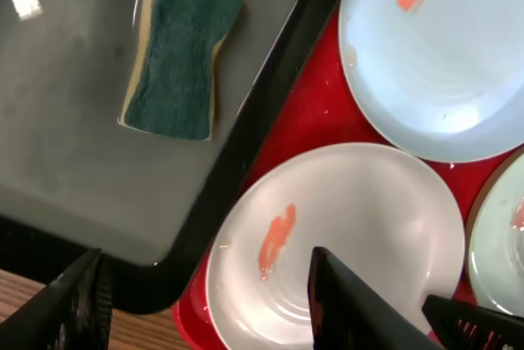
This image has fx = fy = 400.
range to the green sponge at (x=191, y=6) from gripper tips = 15.3cm.
